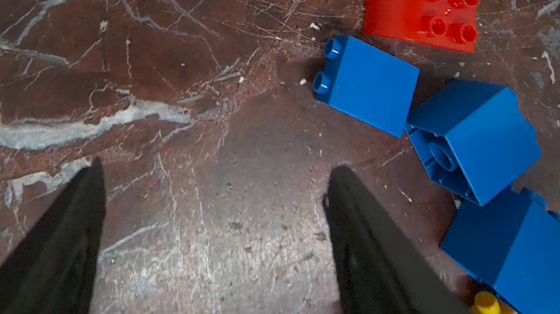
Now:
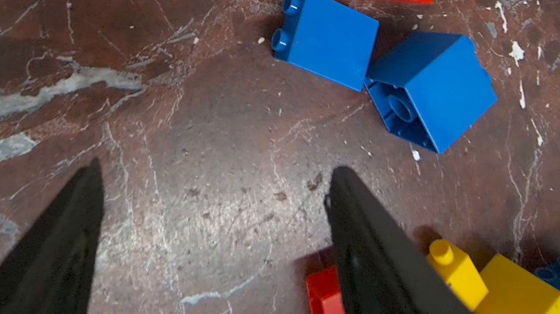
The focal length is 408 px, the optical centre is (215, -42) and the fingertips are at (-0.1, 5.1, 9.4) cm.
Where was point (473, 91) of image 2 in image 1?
[517, 143]
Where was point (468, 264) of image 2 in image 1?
out of view
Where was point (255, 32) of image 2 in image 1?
[297, 74]
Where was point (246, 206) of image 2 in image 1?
[287, 243]
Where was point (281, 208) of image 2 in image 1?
[320, 248]
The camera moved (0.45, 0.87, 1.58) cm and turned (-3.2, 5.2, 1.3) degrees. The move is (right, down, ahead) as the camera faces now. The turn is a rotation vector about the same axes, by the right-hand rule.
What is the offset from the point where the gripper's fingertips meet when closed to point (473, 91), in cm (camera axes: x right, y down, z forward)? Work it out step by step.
Match in image 1: (517, 143)
Lens distortion: small
With the camera's turn undone = (517, 143) rotated by (3.2, -5.2, -1.3) degrees = (461, 100)
Parallax in x = 461 - 473 = -12 px
Pixels from centre = 461 - 215 = 246 px
Depth = (focal length * move right - pixels from centre * move ahead) / parallax = (408 * 0.45 - 246 * 1.58) / (-12) = (183.6 - 388.68) / (-12) = -205.08 / (-12) = 17.1 cm
Right of the camera: about 10.9 cm
Down from the camera: about 5.2 cm
Offset = (right, down, depth) - fingertips = (10.9, 5.2, 17.1) - (-0.1, 5.1, 9.4) = (11.0, 0.1, 7.7) cm
Would the fingertips close on that exact spot? no
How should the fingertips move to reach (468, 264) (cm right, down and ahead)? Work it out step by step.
Match in image 1: out of view, so can't triangulate
Estimated depth: about 18.7 cm
Right of the camera: about 11.7 cm
Down from the camera: about 13.2 cm
Offset = (right, down, depth) - fingertips = (11.7, 13.2, 18.7) - (-0.1, 5.1, 9.4) = (11.8, 8.1, 9.3) cm
Would the fingertips close on that exact spot? no
